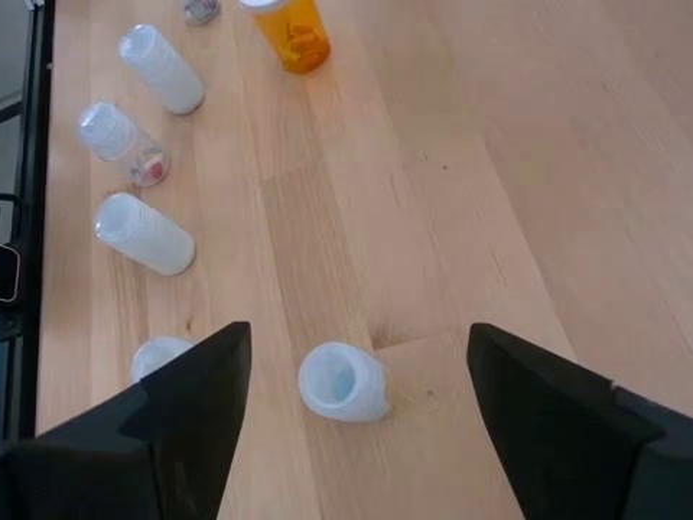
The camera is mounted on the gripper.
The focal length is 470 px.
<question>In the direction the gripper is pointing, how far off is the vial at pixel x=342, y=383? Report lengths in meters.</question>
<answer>0.073</answer>
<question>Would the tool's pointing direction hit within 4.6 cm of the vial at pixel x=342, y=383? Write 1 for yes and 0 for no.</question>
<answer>0</answer>
